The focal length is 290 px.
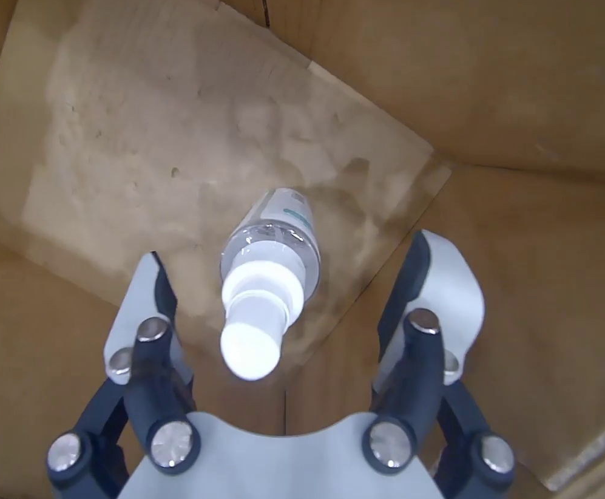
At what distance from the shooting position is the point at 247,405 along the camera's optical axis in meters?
0.226

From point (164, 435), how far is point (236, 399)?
17.4cm

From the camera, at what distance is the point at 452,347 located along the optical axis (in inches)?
3.15

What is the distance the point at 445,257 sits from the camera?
0.305 ft

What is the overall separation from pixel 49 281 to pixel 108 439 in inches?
7.65

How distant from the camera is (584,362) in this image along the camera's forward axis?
0.083 metres

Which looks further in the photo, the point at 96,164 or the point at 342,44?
the point at 96,164

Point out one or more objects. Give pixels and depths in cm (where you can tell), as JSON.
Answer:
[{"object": "white cap", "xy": [280, 258]}, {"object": "box floor", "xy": [128, 122], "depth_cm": 17.8}]

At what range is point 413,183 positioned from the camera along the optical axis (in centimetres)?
19.2

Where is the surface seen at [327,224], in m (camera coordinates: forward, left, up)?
(0.204, -0.017, 0.017)

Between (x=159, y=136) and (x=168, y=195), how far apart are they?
0.039 meters

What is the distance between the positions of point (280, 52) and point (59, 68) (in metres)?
0.141

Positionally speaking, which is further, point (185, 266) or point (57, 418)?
point (185, 266)

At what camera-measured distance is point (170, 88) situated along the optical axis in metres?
0.171

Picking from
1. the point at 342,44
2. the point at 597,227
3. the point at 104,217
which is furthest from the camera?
the point at 104,217

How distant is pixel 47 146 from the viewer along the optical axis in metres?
0.182

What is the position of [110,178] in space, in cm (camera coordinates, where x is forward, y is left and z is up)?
(19.2, 13.2, 4.8)

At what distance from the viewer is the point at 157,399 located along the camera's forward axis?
0.071 meters
